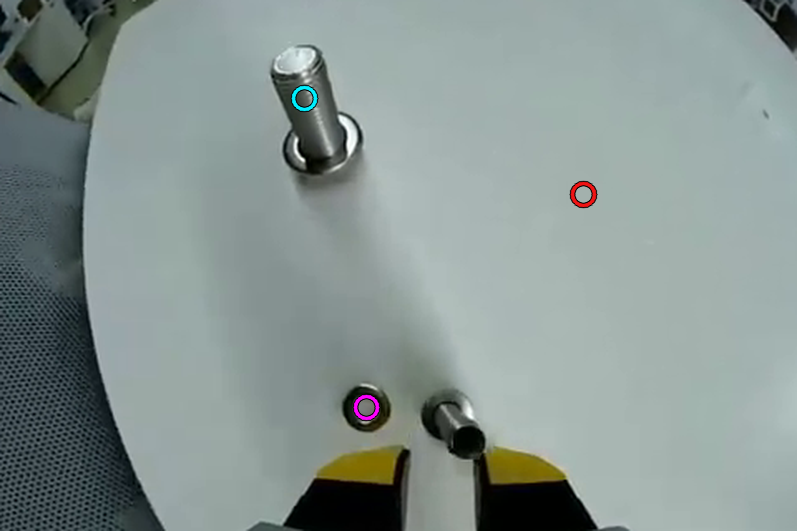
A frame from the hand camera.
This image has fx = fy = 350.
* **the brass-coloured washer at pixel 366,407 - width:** 19 millimeters.
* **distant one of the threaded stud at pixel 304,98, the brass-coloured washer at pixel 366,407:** The brass-coloured washer.
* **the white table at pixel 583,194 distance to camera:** 157 millimeters.
